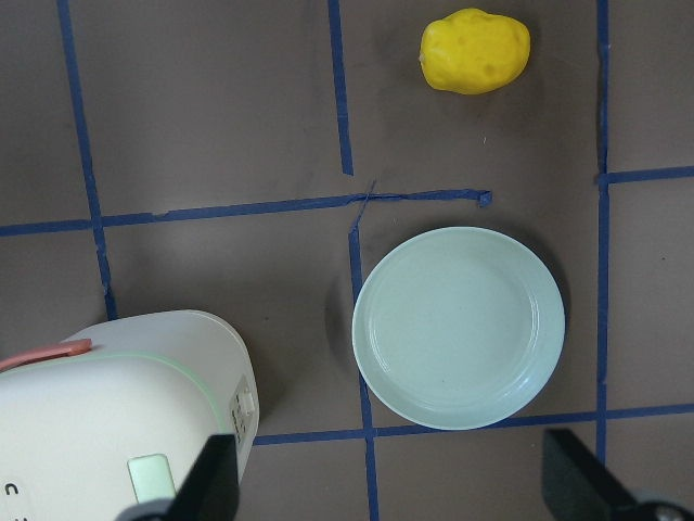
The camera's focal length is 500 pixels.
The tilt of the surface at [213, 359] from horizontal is 87 degrees.
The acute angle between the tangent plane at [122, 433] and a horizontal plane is 6 degrees.
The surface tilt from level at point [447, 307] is 2 degrees.
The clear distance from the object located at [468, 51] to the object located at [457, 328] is 115 millimetres.
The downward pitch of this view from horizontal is 79 degrees.
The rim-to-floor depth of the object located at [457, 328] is 14 millimetres.
